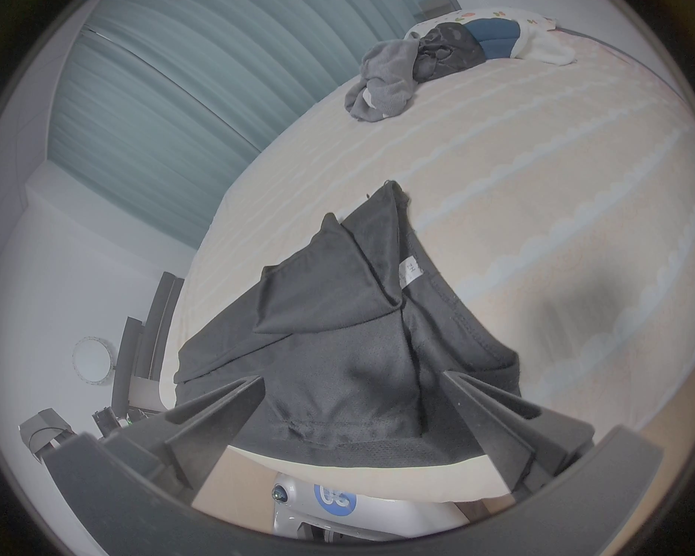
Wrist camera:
Q: What's the depth of the point at (264, 201) in this frame? No need to be exact.
A: Approximately 47 cm
Q: What depth does the camera see the point at (418, 387) at? No need to be exact.
A: Approximately 10 cm
Q: How far away from the viewer does the point at (242, 385) sit? No need to be exact.
A: Approximately 7 cm
Q: closer one? the point at (198, 294) / the point at (286, 124)
A: The point at (198, 294)
Q: Tell which is farther away: the point at (187, 324) or the point at (438, 401).
A: The point at (187, 324)
